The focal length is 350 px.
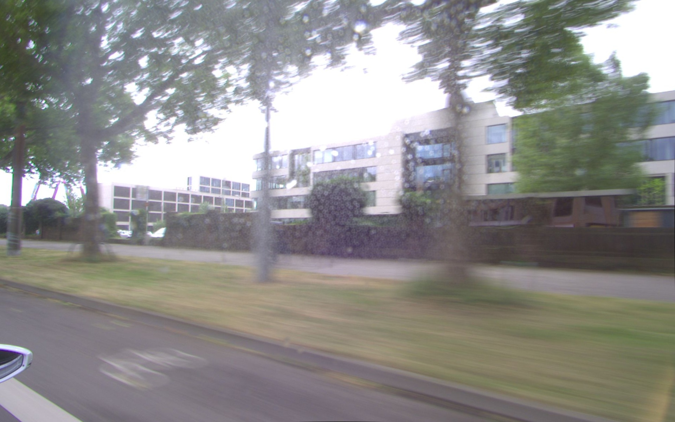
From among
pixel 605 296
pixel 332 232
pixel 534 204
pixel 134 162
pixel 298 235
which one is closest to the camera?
pixel 605 296

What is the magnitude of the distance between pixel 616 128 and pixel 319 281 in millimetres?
21576

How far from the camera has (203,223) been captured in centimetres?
2383

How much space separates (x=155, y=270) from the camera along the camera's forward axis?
10.9 meters

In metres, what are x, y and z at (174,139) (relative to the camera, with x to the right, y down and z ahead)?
(-10.49, -4.81, 22.18)

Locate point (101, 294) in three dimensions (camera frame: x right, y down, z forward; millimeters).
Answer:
(-4677, 1465, 6818)

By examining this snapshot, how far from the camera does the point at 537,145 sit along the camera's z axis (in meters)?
23.0

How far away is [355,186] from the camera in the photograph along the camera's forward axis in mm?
17845

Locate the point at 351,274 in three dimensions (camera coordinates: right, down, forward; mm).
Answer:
(417, 1687, 10633)

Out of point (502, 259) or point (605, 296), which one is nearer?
point (605, 296)

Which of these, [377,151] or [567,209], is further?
[377,151]

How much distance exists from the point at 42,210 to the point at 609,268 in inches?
1937

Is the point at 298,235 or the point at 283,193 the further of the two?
the point at 283,193

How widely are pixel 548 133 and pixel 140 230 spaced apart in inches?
1243

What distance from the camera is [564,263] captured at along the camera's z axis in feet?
40.8

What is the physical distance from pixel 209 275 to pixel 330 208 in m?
8.51

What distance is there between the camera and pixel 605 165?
69.5 feet

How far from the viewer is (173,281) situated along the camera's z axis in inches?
351

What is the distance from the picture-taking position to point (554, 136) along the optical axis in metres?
22.2

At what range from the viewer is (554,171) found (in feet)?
71.0

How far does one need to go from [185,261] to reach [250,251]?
690 centimetres

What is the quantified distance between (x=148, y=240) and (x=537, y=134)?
2866 cm

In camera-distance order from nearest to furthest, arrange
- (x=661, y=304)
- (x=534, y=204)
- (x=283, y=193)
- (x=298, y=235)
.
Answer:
(x=661, y=304) < (x=534, y=204) < (x=298, y=235) < (x=283, y=193)
